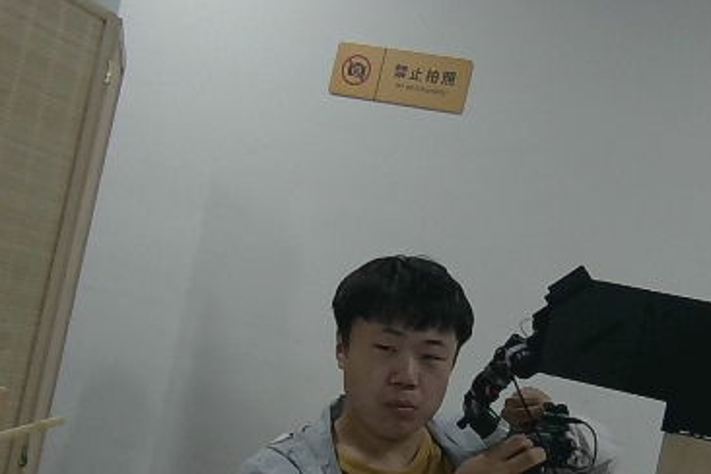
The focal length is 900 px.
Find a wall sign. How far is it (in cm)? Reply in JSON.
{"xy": [370, 72], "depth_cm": 252.0}
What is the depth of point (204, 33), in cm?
264.9
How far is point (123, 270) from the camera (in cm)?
264.3
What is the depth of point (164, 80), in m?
2.666
